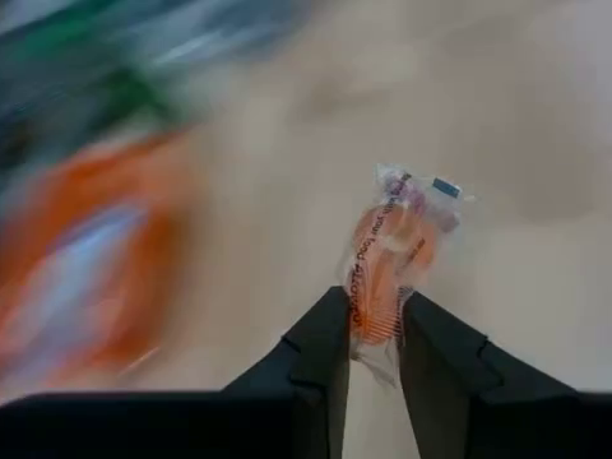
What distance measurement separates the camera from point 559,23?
0.793ft

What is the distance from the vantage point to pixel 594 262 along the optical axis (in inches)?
6.84

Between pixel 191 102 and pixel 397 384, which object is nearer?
pixel 397 384

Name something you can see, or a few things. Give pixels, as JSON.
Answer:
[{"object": "clear wrapper", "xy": [389, 242]}]

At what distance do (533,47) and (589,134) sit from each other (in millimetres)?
75

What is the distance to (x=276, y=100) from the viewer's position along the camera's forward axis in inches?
12.79

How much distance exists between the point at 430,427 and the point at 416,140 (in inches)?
7.89

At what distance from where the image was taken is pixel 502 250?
0.194m

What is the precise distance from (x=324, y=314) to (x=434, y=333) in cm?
2.3

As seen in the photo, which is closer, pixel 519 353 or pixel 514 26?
pixel 519 353

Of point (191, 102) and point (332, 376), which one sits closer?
point (332, 376)

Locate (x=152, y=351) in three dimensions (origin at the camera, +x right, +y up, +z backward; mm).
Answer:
(-94, -75, -260)

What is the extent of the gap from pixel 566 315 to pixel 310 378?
156mm

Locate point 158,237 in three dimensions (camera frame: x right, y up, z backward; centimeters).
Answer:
(-10.1, -0.6, -29.3)

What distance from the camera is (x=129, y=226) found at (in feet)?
0.936

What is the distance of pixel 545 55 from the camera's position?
0.773 feet

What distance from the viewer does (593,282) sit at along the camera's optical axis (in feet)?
0.559

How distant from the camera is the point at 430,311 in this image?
8.8 cm
